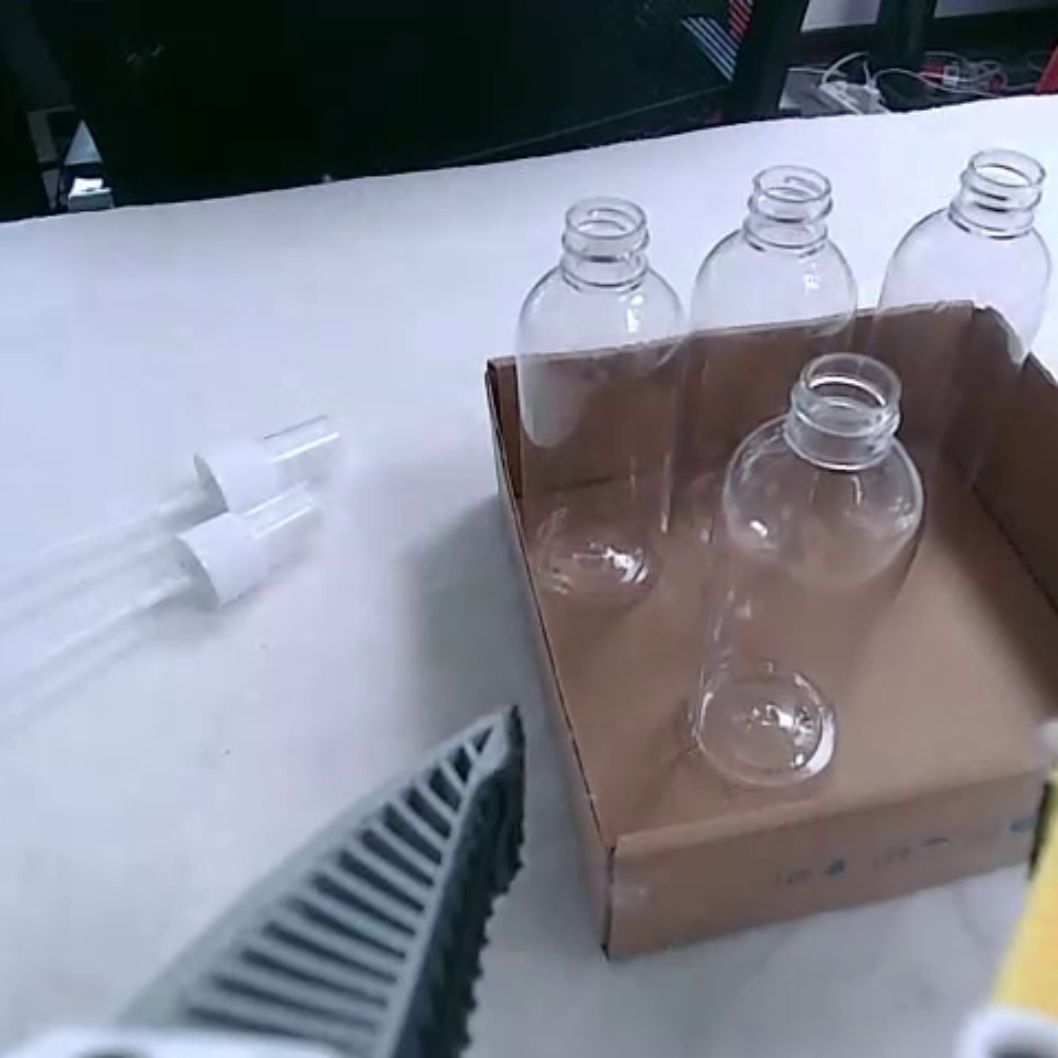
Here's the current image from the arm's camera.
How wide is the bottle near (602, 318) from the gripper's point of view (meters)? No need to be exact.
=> 0.05 meters.
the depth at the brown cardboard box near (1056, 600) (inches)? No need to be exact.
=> 14 inches.
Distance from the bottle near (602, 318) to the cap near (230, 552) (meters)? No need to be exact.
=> 0.16 meters.
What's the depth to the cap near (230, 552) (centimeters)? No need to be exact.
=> 34 centimeters.
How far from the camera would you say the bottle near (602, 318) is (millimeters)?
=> 267 millimeters.
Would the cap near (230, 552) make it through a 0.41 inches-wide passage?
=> No.
